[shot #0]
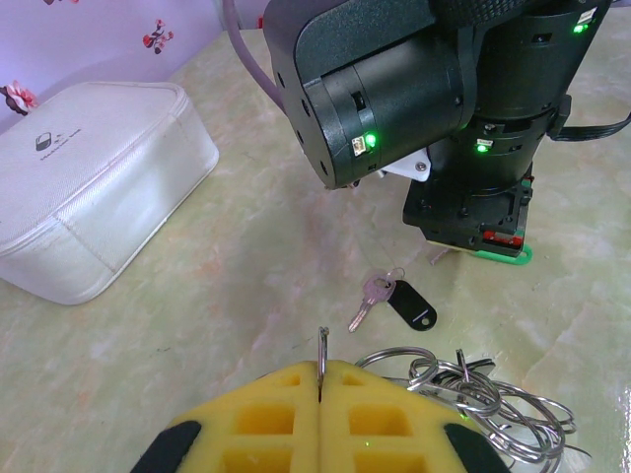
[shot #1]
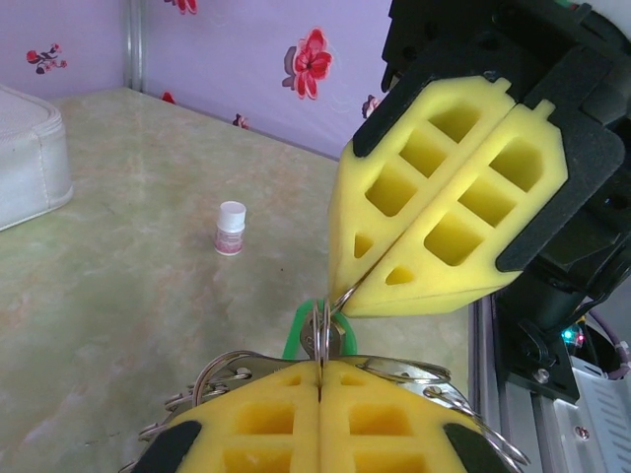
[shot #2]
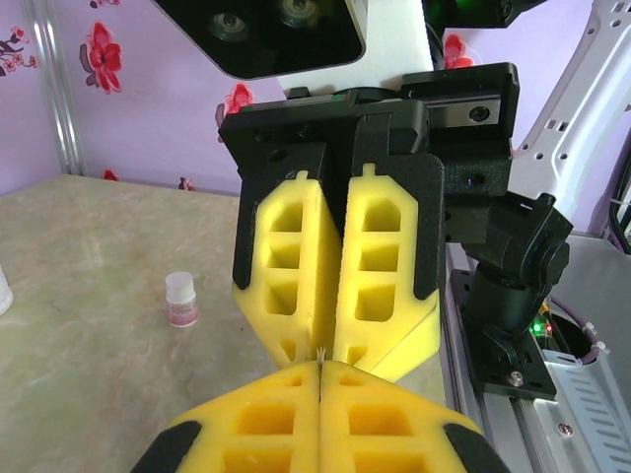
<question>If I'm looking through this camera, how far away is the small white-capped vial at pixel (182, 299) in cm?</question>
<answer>38 cm.</answer>
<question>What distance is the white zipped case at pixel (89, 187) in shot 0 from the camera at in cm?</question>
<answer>35 cm.</answer>
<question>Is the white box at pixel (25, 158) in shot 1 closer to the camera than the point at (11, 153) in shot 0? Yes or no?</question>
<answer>Yes.</answer>
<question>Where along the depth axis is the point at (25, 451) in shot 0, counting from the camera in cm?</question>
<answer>29 cm.</answer>
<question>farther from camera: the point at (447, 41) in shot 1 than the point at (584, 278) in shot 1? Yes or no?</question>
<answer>No.</answer>
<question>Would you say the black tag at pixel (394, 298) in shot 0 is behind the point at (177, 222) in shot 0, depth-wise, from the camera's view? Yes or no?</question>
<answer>No.</answer>
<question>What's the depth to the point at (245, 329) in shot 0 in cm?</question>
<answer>31 cm.</answer>
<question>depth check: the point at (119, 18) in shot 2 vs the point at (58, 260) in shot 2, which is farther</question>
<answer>The point at (119, 18) in shot 2.</answer>
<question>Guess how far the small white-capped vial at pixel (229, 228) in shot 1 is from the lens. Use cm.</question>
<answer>38 cm.</answer>
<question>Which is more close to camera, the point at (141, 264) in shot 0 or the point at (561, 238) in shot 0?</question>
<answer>The point at (561, 238) in shot 0.</answer>
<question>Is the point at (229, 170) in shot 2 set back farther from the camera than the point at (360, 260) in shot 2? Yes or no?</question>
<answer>Yes.</answer>
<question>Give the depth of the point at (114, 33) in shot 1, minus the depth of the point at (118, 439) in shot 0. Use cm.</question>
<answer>45 cm.</answer>
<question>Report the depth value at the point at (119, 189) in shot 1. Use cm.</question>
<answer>46 cm.</answer>
